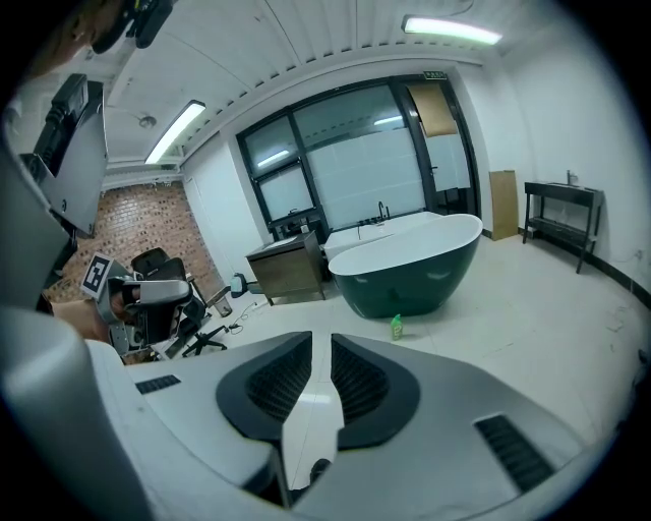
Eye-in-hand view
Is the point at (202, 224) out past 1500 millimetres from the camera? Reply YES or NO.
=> YES
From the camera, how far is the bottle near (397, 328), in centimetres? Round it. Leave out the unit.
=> 92
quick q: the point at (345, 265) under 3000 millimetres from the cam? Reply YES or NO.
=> YES
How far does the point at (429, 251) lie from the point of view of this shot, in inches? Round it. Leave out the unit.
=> 51
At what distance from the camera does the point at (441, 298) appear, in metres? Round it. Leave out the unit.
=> 0.94
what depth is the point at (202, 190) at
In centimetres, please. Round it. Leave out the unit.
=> 209
